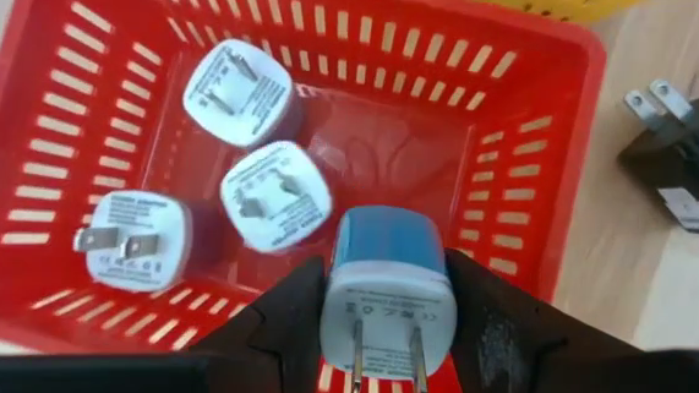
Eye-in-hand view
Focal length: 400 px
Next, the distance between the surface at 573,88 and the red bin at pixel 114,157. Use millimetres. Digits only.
147
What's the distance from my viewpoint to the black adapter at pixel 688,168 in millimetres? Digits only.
124
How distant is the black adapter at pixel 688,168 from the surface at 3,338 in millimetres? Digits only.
201
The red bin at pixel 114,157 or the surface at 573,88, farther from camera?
red bin at pixel 114,157
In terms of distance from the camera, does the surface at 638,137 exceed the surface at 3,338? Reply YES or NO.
YES
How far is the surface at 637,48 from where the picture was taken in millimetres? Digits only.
154
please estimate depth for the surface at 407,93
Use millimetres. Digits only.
145
